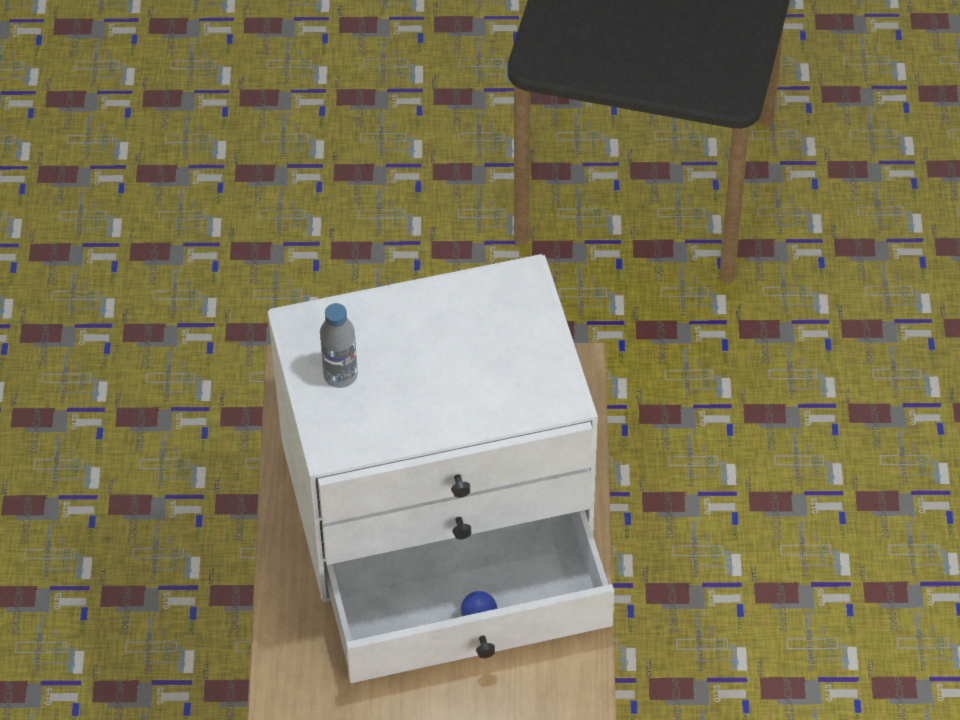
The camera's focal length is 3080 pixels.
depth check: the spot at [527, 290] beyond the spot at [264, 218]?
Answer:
no
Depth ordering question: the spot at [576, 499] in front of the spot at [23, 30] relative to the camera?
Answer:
yes
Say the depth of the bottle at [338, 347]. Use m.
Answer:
4.18m
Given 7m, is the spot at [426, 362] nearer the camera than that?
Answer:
yes
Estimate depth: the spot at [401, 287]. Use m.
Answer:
4.36m
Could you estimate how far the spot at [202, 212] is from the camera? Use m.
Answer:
5.64m
